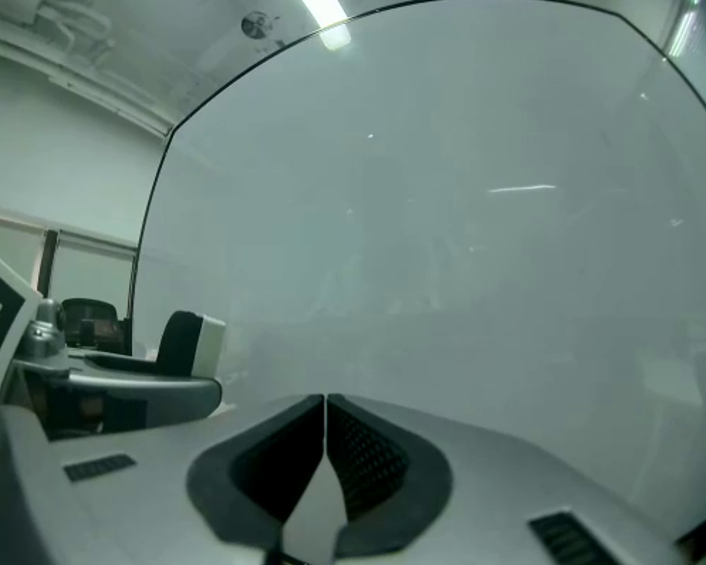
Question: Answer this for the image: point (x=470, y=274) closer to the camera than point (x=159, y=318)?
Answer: Yep.

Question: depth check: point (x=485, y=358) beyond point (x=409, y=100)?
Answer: Nope.

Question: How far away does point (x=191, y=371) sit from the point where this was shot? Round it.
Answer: It's 11 centimetres away.

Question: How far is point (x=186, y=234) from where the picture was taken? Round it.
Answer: 27 centimetres.

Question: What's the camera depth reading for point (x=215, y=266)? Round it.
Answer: Its depth is about 23 centimetres.

